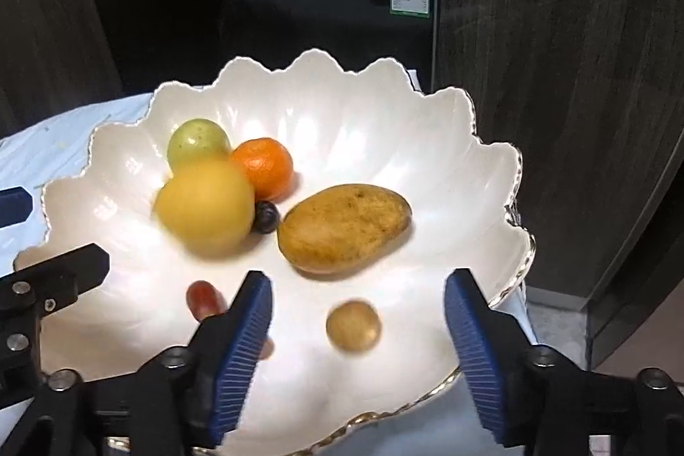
Looking at the small brown fruit @ 353,326, how wide is it? -> around 27 mm
Which one is more distant from the lens: the mango @ 345,226 or the white scalloped bowl @ 391,127? -> the white scalloped bowl
